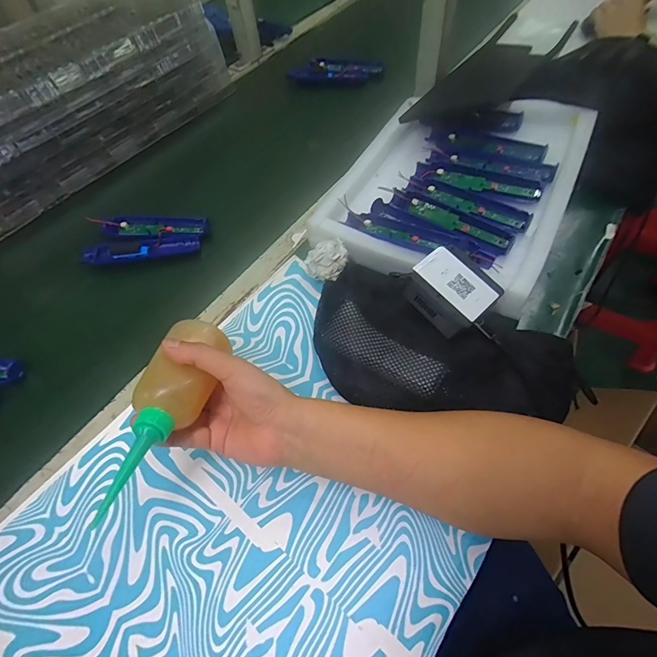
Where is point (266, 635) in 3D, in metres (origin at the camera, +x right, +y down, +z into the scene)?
(-0.050, 0.249, 0.311)

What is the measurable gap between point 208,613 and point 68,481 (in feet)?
0.649

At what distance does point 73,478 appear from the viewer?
395 millimetres

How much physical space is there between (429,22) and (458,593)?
2.530 feet

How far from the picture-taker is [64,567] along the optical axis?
34.9 centimetres

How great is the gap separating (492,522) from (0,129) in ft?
2.594

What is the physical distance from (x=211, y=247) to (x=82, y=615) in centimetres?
95.2

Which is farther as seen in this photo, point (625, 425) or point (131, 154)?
point (625, 425)

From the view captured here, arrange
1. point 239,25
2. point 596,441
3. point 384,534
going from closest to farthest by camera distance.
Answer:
point 596,441 → point 384,534 → point 239,25

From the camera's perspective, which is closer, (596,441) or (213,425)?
(596,441)

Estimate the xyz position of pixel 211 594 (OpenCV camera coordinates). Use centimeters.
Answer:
(-10.1, 22.8, 33.0)

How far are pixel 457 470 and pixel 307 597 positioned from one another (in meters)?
0.166

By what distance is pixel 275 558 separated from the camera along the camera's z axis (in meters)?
0.341

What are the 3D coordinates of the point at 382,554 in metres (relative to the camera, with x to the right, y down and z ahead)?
(0.047, 0.197, 0.334)

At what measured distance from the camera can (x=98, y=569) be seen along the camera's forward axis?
347 millimetres

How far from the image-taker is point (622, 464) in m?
0.278

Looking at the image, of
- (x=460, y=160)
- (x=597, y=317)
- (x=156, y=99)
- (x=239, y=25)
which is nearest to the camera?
(x=460, y=160)

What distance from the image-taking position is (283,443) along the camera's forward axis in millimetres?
323

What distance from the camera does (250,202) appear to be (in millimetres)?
1093

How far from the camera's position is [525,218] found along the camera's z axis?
0.482m

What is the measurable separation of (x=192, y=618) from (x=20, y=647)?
144 mm

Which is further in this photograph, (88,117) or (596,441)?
(88,117)

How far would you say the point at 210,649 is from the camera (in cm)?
30.9
